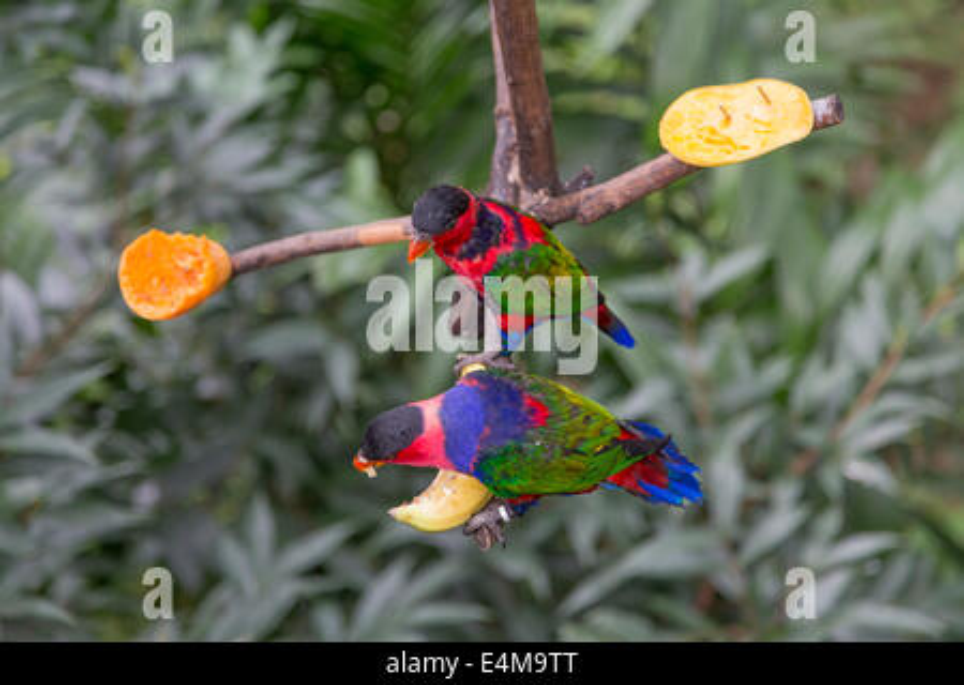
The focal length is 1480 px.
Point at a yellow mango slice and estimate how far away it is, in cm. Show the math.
Location: (735, 123)
Endpoints: (660, 135), (810, 108)
Apparent size = sqrt((810 - 660)^2 + (135 - 108)^2) = 152 px
Actual size: about 12.0 cm
Depth = focal length * actual size / apparent size = 1480 * 12.0 / 152 = 116.8 cm
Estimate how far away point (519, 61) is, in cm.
125.9
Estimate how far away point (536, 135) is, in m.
1.298
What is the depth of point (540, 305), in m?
1.254
